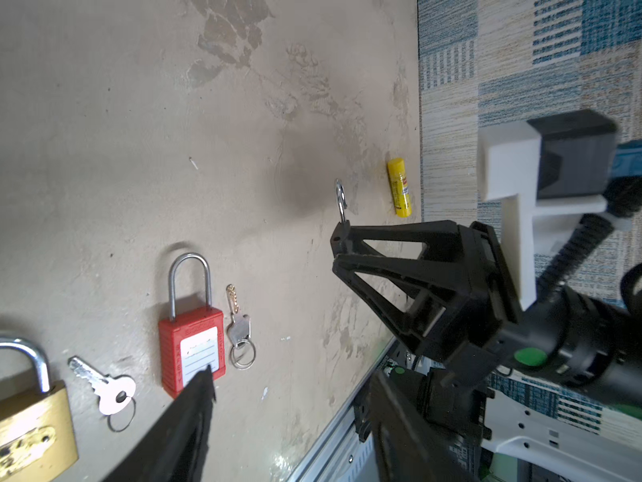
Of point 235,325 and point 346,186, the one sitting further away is point 346,186.
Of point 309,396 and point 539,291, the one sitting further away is point 309,396.
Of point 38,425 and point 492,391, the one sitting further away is point 492,391.
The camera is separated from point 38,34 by 11.5 centimeters.
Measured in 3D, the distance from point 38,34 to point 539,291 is 29.9 centimeters.
